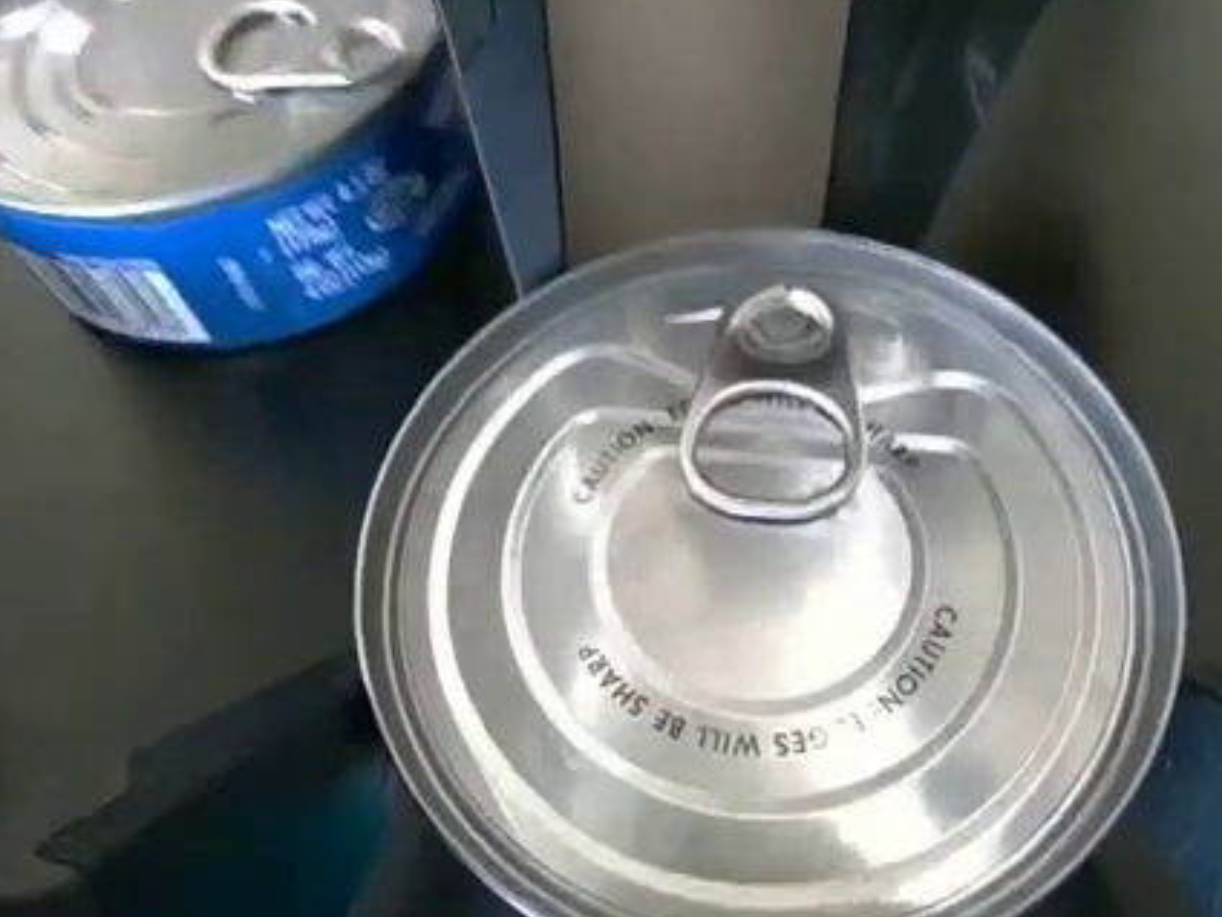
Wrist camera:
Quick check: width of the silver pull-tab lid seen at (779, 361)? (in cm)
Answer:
1.8 cm
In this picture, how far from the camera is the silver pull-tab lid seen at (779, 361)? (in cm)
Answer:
10.0 cm
